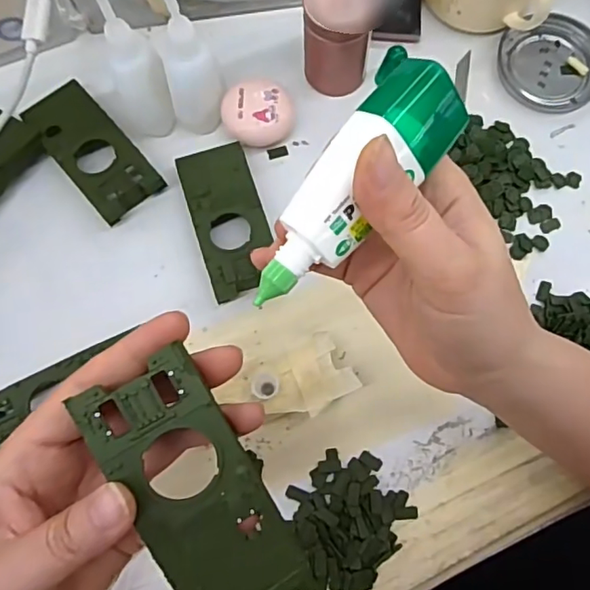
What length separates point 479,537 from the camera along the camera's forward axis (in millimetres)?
308

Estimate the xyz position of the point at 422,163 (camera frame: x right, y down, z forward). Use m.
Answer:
(0.046, -0.047, 0.190)

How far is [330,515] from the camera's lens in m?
0.31

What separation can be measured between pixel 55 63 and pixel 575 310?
397 millimetres

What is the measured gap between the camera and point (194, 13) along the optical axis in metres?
0.42

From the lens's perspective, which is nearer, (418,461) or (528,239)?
(418,461)

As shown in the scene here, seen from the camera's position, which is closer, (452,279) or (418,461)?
(452,279)

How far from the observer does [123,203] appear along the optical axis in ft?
1.18

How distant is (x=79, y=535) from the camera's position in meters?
0.19

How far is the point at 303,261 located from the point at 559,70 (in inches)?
12.68

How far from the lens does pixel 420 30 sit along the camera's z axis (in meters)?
0.40

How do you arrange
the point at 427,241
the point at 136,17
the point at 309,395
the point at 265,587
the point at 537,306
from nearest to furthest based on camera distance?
the point at 427,241 → the point at 265,587 → the point at 309,395 → the point at 537,306 → the point at 136,17

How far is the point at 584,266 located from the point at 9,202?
15.16 inches

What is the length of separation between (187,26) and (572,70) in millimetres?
276

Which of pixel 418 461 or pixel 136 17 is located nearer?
pixel 418 461

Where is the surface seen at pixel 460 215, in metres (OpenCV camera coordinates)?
(0.065, -0.030, 0.206)

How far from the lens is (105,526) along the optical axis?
0.618 feet

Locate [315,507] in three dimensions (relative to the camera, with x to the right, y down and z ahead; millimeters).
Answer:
(13, 126, 315)

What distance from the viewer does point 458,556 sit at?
30.7cm

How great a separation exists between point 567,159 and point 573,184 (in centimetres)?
1.9

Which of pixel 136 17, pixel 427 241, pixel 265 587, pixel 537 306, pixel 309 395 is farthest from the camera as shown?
pixel 136 17

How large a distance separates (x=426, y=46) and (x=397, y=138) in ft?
0.88

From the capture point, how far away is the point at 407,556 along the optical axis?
12.16 inches
